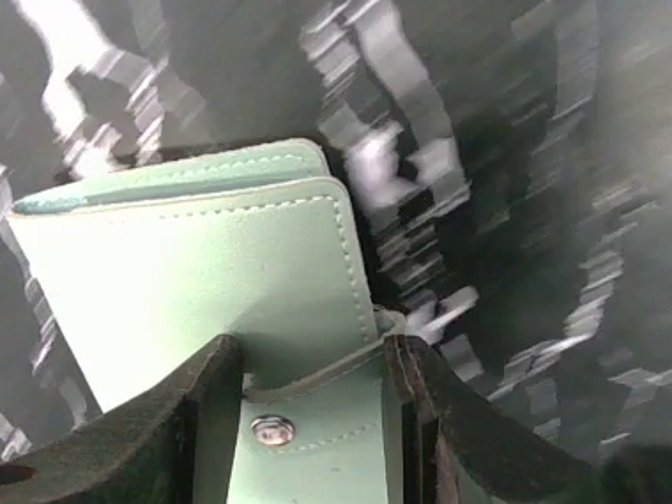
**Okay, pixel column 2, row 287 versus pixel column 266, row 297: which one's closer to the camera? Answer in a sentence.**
Of pixel column 2, row 287 and pixel column 266, row 297, nearest the camera position is pixel column 266, row 297.

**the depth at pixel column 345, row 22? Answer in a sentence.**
Seen from the camera, pixel column 345, row 22 lies at a depth of 0.129 meters.

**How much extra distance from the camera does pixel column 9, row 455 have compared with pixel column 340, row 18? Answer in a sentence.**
The additional distance from the camera to pixel column 9, row 455, beyond pixel column 340, row 18, is 0.090 meters.

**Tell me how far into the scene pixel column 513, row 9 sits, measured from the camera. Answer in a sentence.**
Seen from the camera, pixel column 513, row 9 lies at a depth of 0.120 meters.

